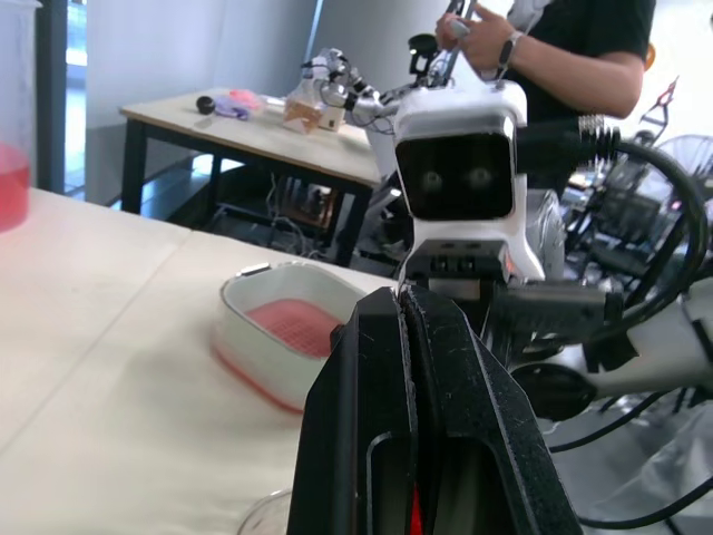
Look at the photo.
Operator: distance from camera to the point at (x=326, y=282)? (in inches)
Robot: 20 in
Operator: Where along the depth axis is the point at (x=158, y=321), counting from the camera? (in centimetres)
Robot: 46 cm
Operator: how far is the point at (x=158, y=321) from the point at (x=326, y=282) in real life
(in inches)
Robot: 7 in
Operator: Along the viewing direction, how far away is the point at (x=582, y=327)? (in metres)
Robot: 0.16 m
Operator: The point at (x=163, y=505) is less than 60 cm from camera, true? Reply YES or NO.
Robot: YES
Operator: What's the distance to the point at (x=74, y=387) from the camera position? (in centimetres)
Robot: 36 cm
